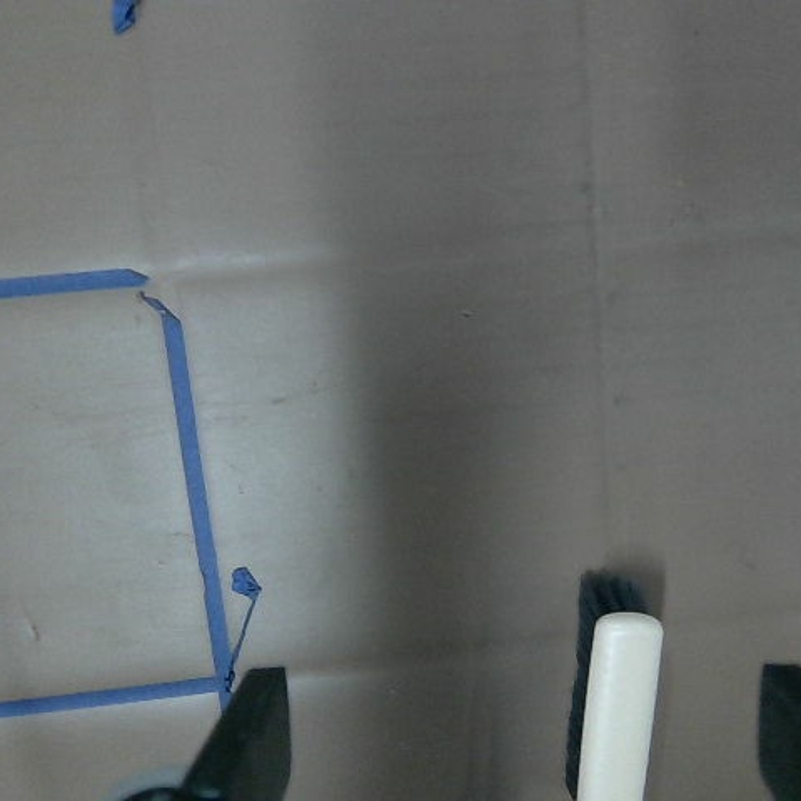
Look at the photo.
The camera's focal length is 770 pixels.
Q: How far do I need to slide sideways to line up with the brush handle? (Unit: inches) No need to be exact.
A: right: 3 inches
Q: How far forward until the jaws are level with the brush handle? (Unit: inches) No need to be exact.
A: ~10 inches
